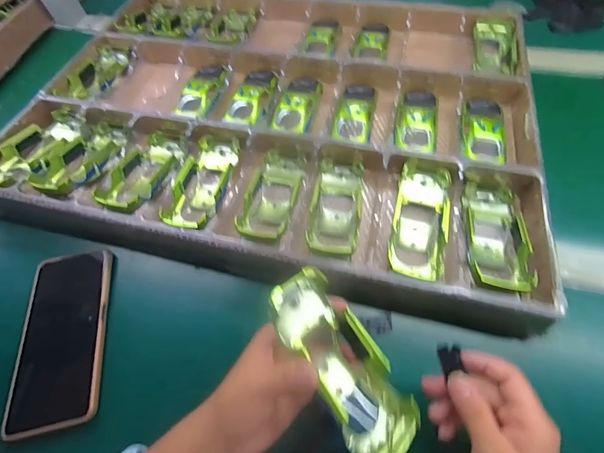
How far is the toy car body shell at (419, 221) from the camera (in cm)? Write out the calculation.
Opposite edges: (431, 166), (414, 278)
True size ≈ 12.2 cm
Apparent size = √((431 - 414)² + (278 - 166)²) = 113 px
Focal length ≈ 350 px
Distance from the camera = focal length × true size / apparent size = 350 × 12.2 / 113 = 37.8 cm
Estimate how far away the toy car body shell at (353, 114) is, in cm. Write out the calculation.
Opposite edges: (359, 85), (349, 142)
True size ≈ 7.6 cm
Apparent size = √((359 - 349)² + (142 - 85)²) = 58 px
Distance from the camera = focal length × true size / apparent size = 350 × 7.6 / 58 = 45.9 cm
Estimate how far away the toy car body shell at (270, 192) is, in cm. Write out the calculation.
Opposite edges: (283, 155), (255, 240)
True size ≈ 10.1 cm
Apparent size = √((283 - 255)² + (240 - 155)²) = 89 px
Distance from the camera = focal length × true size / apparent size = 350 × 10.1 / 89 = 39.7 cm
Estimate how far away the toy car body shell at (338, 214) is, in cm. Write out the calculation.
Opposite edges: (343, 163), (330, 256)
True size ≈ 10.3 cm
Apparent size = √((343 - 330)² + (256 - 163)²) = 94 px
Distance from the camera = focal length × true size / apparent size = 350 × 10.3 / 94 = 38.4 cm
